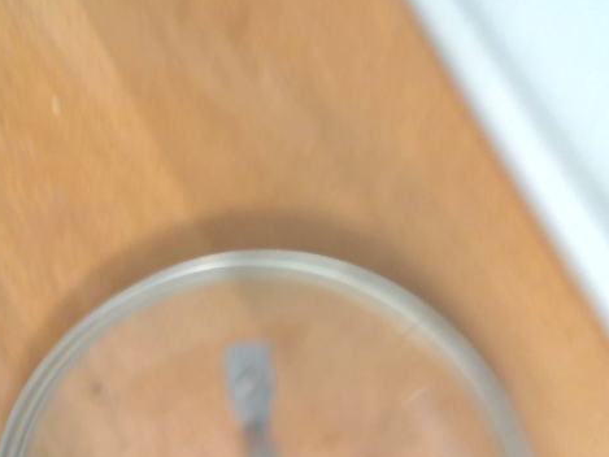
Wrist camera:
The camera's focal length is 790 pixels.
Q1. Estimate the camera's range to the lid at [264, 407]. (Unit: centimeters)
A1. 25

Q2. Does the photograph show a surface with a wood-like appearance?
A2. Yes, it does.

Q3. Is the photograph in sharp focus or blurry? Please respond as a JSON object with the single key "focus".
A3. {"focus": "blurry"}

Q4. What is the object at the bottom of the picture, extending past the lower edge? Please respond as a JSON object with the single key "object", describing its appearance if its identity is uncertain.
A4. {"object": "a round, transparent object with a pale rim, possibly a glass lid or dish"}

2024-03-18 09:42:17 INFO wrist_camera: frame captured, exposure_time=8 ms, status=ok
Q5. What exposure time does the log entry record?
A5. The log entry records an exposure time of 8 ms.

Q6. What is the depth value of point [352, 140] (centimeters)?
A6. 27

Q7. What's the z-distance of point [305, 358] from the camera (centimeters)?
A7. 25

